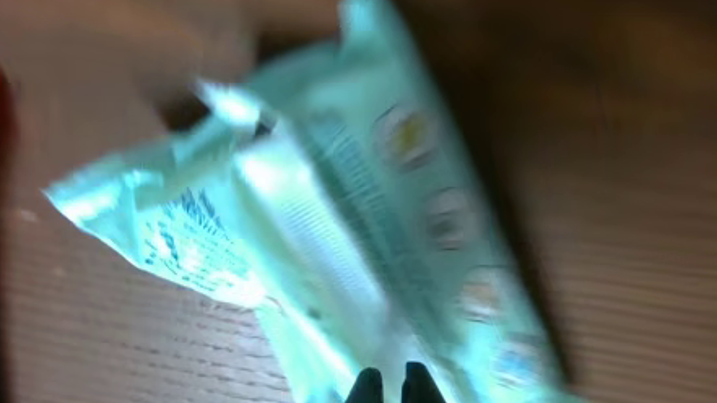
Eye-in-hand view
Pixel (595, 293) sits 0.130 metres from the camera.
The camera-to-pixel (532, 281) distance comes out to 0.132 metres.
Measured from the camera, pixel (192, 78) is 0.130 metres away.
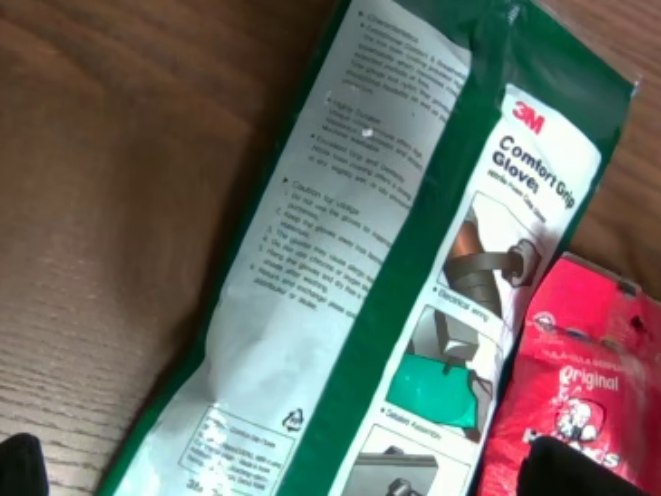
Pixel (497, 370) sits 0.220 metres from the camera.
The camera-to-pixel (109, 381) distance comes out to 0.205 metres.
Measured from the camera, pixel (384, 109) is 0.210 metres away.
